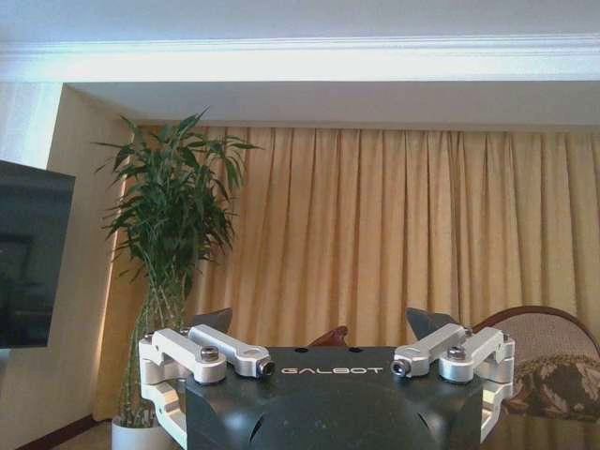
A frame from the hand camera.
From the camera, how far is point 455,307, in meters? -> 2.56
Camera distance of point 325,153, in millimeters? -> 2901
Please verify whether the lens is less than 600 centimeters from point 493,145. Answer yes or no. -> Yes.
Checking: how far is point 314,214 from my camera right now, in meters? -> 2.82
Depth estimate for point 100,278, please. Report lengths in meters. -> 2.75
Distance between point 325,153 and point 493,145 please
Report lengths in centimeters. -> 128
